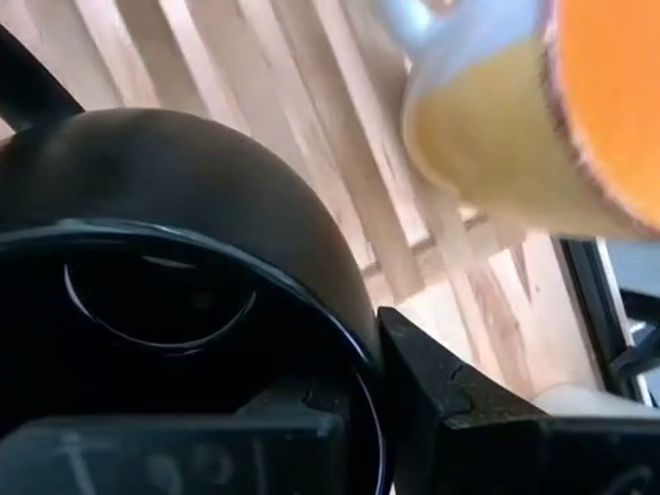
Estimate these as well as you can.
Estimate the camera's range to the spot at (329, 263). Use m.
0.081 metres
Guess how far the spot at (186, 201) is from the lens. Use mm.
66 millimetres
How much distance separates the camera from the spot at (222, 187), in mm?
75 millimetres
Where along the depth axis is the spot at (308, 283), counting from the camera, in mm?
68 millimetres
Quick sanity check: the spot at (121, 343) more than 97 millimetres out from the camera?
yes
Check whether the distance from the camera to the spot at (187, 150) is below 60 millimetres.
no
